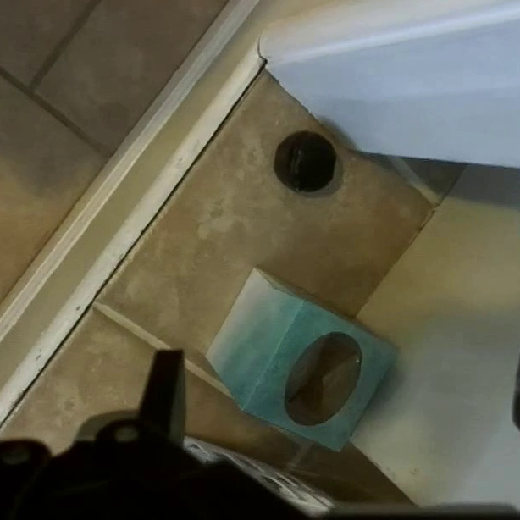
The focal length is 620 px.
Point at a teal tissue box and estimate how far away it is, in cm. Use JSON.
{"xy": [298, 362], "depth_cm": 54.2}
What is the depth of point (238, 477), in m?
0.095
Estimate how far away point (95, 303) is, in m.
0.601
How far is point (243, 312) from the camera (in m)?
0.614
